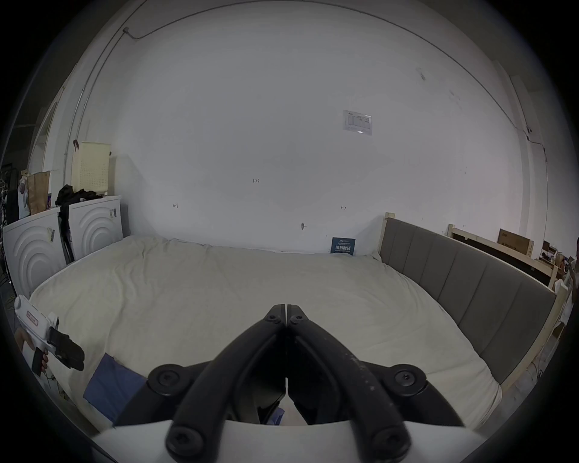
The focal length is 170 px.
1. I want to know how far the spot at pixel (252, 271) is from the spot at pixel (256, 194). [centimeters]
54.2 centimetres
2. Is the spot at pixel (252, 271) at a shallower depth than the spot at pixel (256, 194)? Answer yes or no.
yes
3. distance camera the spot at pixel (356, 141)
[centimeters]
103.9 centimetres
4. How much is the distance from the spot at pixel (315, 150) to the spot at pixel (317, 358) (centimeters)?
117.9 centimetres
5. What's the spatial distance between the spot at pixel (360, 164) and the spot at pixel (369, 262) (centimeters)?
67.4 centimetres
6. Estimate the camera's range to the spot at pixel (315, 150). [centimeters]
105.8 centimetres
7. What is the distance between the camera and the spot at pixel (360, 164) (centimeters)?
107.9 centimetres
